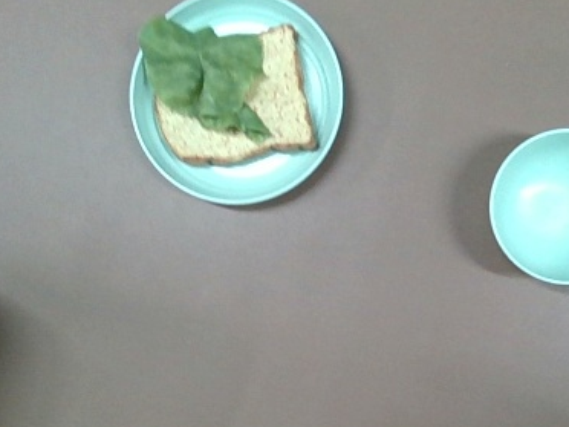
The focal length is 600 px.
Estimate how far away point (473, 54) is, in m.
0.563
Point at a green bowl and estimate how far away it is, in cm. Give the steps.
Location: (566, 195)
Opposite edges: (568, 129), (568, 283)
Span in pixels = 283 - 129 = 154 px
Physical span: about 13.6 cm
Depth = focal length * physical span / span in pixels = 600 * 13.6 / 154 = 53.0 cm
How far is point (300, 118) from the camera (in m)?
0.544
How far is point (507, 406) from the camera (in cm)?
57.0
